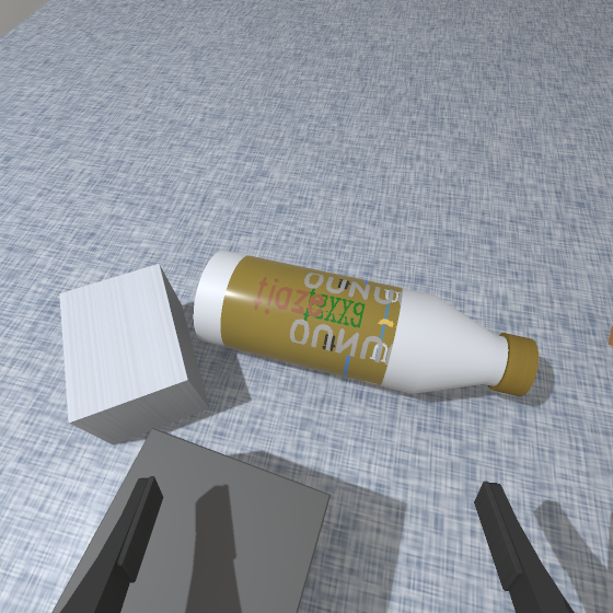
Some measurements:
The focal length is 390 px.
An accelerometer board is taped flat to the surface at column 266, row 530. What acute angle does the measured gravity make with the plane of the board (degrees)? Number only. 90
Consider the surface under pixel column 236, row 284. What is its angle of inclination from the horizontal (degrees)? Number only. 11
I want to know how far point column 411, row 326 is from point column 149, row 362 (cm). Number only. 12.4
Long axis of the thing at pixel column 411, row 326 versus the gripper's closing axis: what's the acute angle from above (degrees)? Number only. 15
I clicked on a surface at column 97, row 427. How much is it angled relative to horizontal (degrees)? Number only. 90
